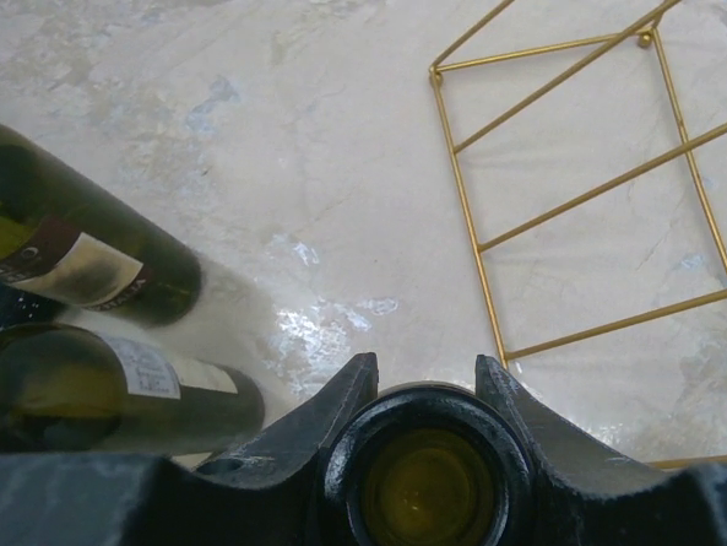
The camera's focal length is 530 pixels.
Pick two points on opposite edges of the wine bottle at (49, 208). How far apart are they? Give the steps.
True span ≈ 7.1 cm
Edge pixels: (21, 289), (65, 165)
Span in pixels = √((65 − 21)² + (289 − 165)²) = 132 px
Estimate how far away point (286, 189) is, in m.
0.45
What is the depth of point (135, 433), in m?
0.24
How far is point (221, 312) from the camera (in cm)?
42.6
